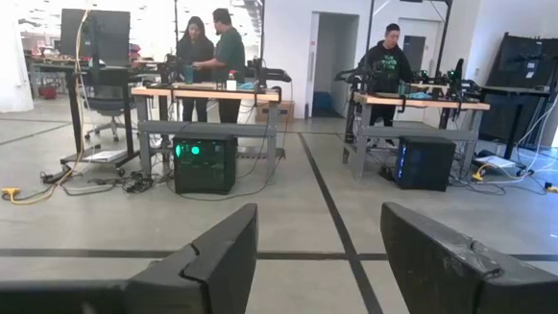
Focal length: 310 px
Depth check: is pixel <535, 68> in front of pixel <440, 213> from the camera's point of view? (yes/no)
no
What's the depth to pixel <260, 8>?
It's roughly 4.83 m from the lens.
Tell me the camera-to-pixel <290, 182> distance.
Estimated at 3.06 m.
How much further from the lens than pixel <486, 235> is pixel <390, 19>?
Depth difference is 1.40 m.
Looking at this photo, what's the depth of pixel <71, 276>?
It's 1.65 m away.
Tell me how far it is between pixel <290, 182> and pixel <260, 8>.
About 3.13 m apart.
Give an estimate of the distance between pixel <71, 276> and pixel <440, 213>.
Estimated: 2.59 m.
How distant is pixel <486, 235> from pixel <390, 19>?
They're about 2.62 m apart.
